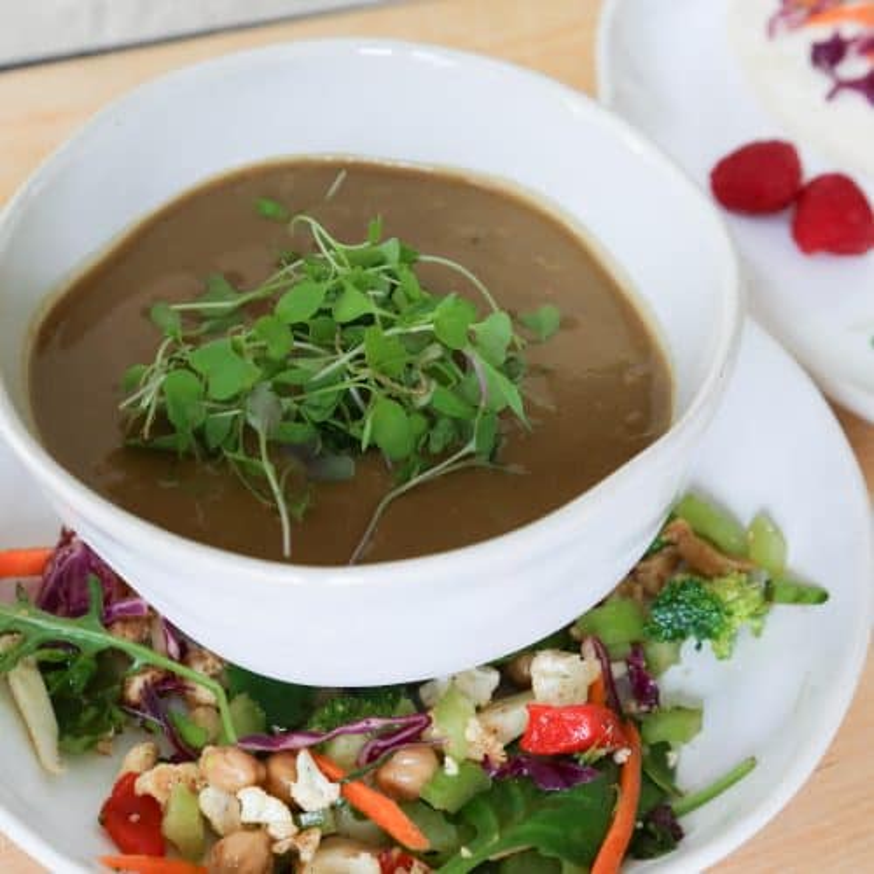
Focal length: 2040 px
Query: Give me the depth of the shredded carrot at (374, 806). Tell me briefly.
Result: The camera is separated from the shredded carrot at (374, 806) by 34.5 centimeters.
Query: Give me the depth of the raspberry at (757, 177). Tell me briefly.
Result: The camera is separated from the raspberry at (757, 177) by 49.8 centimeters.
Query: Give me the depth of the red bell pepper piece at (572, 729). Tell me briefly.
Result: The camera is separated from the red bell pepper piece at (572, 729) by 34.9 centimeters.
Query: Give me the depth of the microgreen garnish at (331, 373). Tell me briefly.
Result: The camera is separated from the microgreen garnish at (331, 373) by 33.8 centimeters.
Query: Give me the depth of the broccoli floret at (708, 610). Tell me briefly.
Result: The camera is separated from the broccoli floret at (708, 610) by 36.7 centimeters.
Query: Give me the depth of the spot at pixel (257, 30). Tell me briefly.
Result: The camera is separated from the spot at pixel (257, 30) by 55.2 centimeters.
